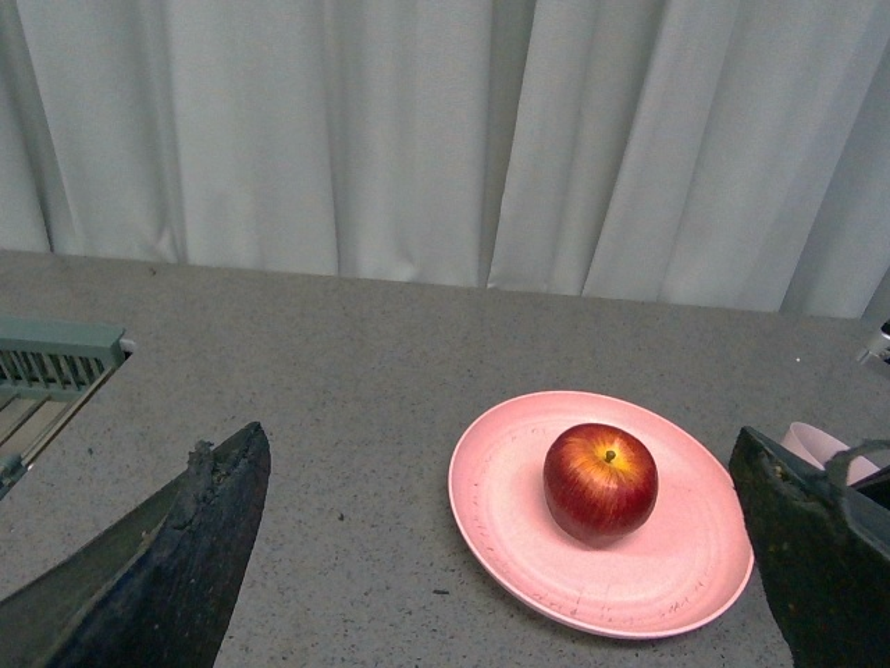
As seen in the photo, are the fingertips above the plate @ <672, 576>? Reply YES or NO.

YES.

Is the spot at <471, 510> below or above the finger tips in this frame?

Below.

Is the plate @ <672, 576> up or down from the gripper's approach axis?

down

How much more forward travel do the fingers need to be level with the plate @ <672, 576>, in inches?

6.8

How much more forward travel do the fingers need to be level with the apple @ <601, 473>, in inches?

7.8

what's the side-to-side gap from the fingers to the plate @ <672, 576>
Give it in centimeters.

right by 15.0

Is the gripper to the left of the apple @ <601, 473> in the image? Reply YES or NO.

YES.

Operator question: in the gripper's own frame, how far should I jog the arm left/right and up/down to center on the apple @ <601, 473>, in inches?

right by 3.8; down by 7.7

